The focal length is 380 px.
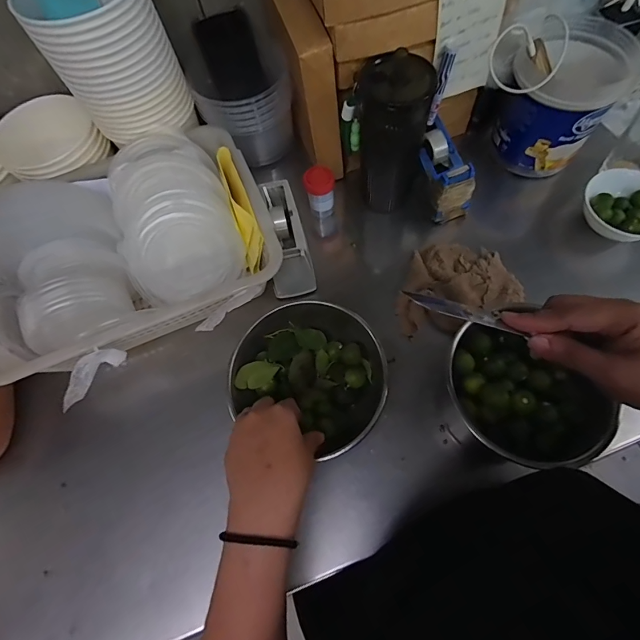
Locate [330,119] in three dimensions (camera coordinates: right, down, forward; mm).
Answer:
(14, -262, 480)

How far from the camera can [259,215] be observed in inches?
17.81

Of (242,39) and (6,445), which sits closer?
(6,445)

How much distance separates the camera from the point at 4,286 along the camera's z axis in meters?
0.47

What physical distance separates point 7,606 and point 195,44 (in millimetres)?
725

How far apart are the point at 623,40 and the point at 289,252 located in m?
0.50

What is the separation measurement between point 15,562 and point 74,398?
180mm

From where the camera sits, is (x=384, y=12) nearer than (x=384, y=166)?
Yes

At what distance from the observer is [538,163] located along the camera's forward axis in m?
0.53

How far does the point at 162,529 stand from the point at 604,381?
0.47 metres

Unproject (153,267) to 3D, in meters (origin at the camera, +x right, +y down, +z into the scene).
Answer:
(-0.211, -0.068, 0.485)

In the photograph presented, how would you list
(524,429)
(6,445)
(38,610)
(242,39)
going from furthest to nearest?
1. (242,39)
2. (6,445)
3. (38,610)
4. (524,429)

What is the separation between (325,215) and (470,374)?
0.32 m

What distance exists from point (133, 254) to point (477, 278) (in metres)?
0.43

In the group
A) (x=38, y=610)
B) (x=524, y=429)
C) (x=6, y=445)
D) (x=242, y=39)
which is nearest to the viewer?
(x=524, y=429)

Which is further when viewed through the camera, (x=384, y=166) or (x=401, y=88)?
(x=384, y=166)

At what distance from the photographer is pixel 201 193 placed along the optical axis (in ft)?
1.57

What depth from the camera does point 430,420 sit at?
45.4 centimetres

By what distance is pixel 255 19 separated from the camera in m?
0.54

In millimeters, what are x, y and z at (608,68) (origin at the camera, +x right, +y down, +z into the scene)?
(390, -340, 483)

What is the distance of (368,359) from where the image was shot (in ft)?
1.46

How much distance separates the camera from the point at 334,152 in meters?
0.53

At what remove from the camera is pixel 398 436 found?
1.474ft
